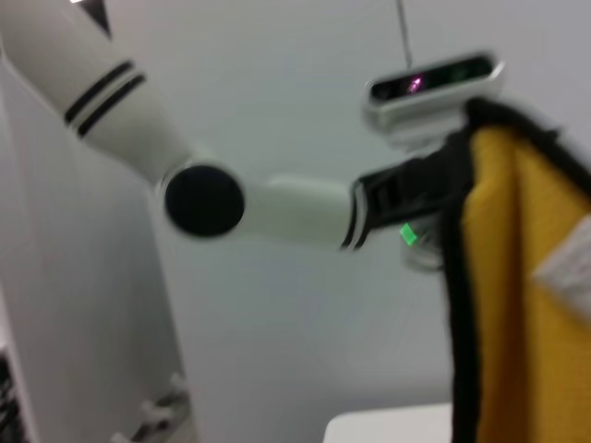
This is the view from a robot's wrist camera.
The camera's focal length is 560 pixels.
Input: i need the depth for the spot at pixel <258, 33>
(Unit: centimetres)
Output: 70.0
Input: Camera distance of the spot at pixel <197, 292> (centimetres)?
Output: 76.2
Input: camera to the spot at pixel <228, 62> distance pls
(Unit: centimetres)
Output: 70.9
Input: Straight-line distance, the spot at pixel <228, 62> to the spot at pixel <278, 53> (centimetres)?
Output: 6.5
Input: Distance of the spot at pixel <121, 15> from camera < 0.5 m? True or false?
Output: False.
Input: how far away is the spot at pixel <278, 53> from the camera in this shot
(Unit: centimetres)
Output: 70.0
